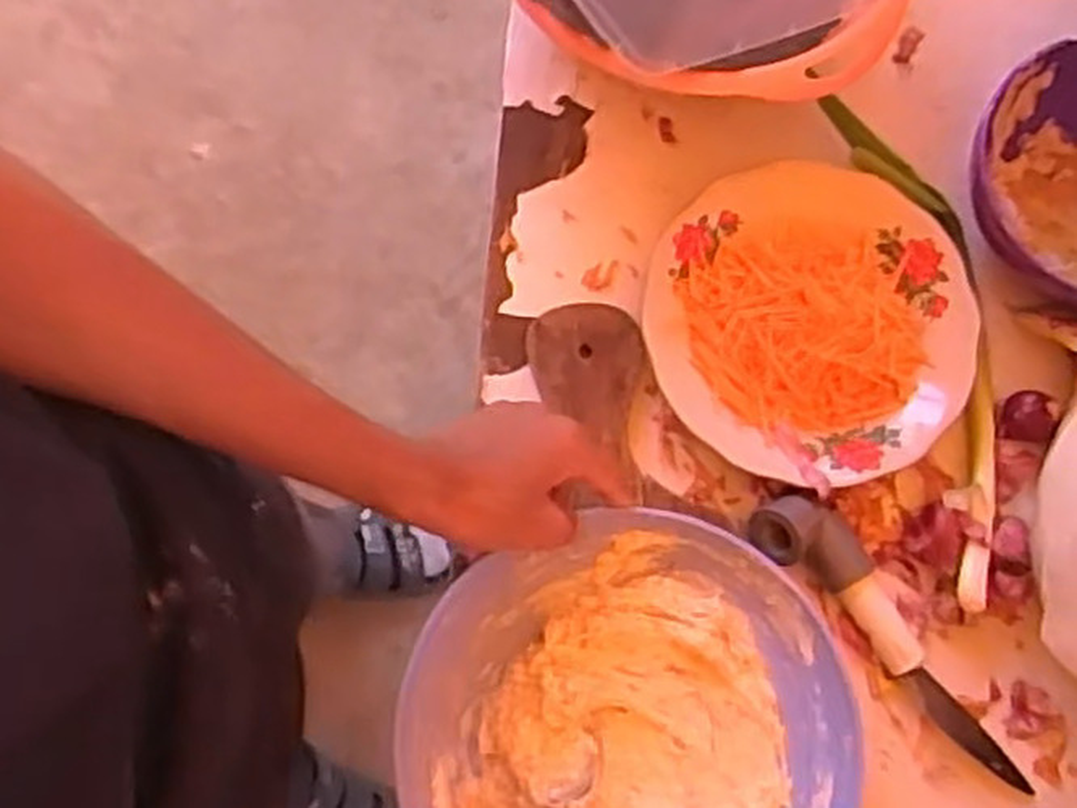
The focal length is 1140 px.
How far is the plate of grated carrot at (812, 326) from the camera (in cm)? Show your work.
Opposite edges: (642, 326), (980, 326)
True size: about 18.8 cm
Size in the image = 980 - 642 = 338 px
Distance from the camera = focal length * true size / size in the image = 1140 * 18.8 / 338 = 63.4 cm
